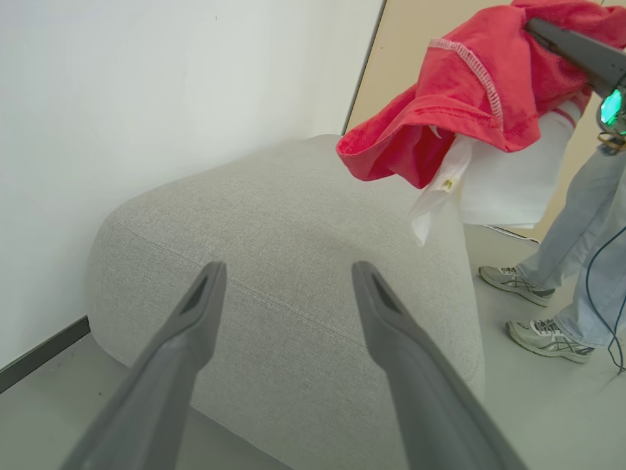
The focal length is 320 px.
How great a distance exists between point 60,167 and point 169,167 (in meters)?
0.219

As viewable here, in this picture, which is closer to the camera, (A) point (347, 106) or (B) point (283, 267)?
(B) point (283, 267)

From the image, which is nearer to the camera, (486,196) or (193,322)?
(193,322)

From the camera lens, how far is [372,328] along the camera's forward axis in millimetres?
89

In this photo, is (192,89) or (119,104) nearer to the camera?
(119,104)

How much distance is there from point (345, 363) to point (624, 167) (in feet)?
3.311

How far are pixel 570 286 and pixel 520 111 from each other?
1.376 meters

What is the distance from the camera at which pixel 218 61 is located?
24.21 inches

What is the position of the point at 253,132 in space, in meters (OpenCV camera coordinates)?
(-0.162, -0.275, 0.848)

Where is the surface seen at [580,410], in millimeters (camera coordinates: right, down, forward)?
(662, 434, 804)

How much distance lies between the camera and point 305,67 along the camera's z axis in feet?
3.131

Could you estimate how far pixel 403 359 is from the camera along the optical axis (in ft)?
0.249

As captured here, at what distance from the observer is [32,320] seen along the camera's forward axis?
1.565 feet

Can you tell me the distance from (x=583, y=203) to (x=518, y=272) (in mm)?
333

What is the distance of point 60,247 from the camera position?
1.548 feet

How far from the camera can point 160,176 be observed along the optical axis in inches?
23.91

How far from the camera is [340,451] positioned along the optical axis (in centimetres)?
35.8

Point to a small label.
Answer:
[448, 185]
